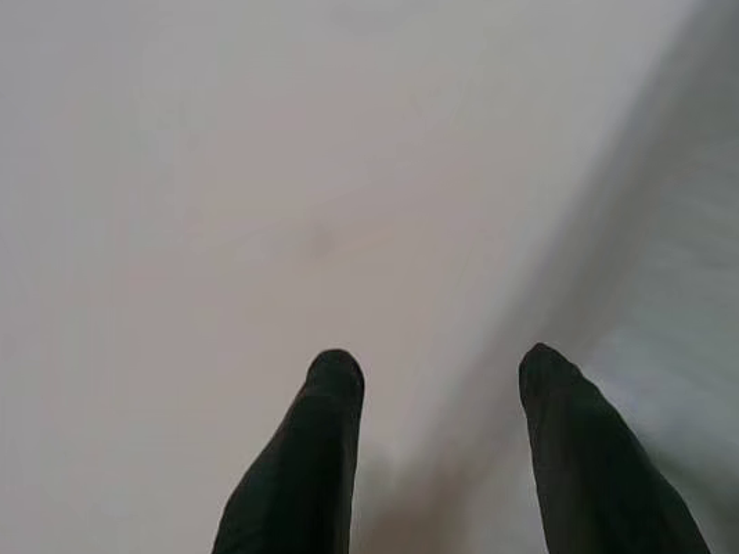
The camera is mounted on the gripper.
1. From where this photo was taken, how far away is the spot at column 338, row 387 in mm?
89mm
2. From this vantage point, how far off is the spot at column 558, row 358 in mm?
104mm
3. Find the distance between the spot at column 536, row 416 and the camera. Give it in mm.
91mm
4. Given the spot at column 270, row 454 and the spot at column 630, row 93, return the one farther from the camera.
the spot at column 630, row 93
